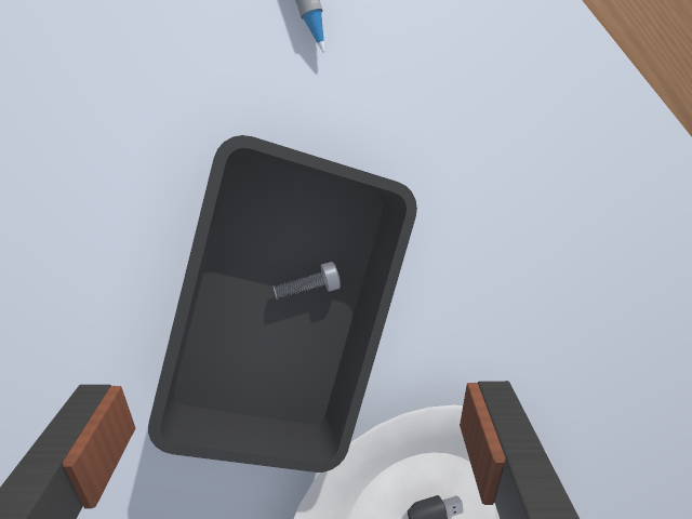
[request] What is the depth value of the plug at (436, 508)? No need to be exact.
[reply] Roughly 27 centimetres
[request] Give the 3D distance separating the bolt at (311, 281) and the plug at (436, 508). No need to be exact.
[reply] Roughly 16 centimetres
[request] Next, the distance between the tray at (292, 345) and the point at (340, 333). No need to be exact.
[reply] Roughly 3 centimetres
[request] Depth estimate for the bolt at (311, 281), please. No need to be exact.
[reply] Roughly 23 centimetres
